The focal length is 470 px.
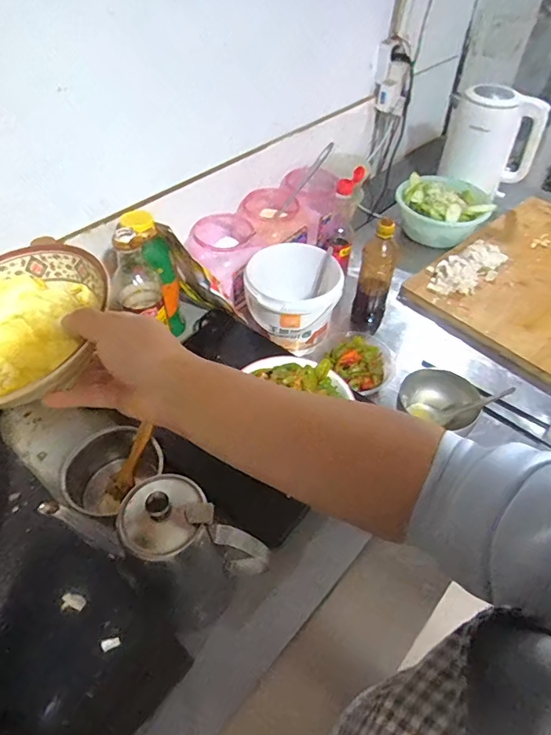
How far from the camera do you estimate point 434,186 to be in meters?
1.091

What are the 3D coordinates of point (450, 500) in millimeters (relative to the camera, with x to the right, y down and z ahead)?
(114, 86, 307)

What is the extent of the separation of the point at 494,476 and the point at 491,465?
10 mm

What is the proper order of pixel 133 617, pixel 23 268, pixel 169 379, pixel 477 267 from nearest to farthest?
pixel 169 379
pixel 23 268
pixel 133 617
pixel 477 267

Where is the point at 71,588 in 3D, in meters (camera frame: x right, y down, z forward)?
(-0.216, 0.234, 0.501)

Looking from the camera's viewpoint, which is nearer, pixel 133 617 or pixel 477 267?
pixel 133 617

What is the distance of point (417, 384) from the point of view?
795mm

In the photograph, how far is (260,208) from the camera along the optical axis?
107.6 centimetres

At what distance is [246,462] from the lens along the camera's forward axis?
13.58 inches

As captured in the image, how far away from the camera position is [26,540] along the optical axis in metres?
0.517

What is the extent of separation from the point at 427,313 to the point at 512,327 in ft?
0.521

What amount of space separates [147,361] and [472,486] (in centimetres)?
23.0

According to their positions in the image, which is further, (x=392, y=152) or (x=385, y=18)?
(x=392, y=152)

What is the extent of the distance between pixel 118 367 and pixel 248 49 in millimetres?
1300

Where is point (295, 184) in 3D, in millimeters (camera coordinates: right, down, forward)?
(43, -392, 1010)

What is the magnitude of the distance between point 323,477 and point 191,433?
0.101 metres

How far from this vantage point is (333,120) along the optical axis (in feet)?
3.813

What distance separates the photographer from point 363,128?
46.63 inches

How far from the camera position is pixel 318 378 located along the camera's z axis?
2.317 feet

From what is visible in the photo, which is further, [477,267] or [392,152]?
[392,152]

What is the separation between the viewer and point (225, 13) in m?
1.224

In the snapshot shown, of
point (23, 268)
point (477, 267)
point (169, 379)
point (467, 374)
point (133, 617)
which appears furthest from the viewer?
point (477, 267)

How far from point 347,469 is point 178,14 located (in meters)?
1.389
